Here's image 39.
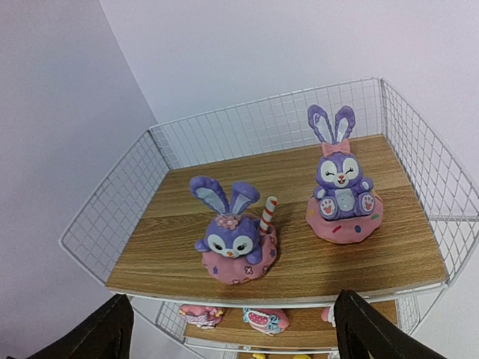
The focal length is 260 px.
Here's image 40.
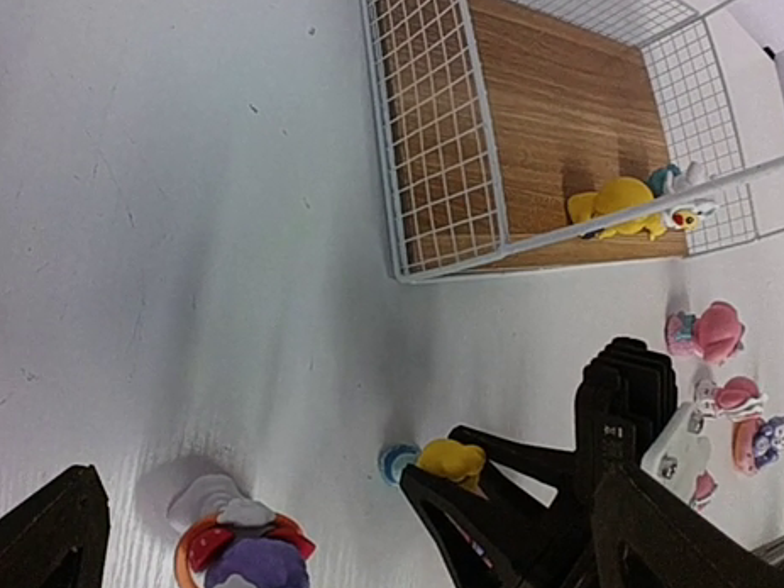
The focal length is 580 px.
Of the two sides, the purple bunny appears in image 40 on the left.
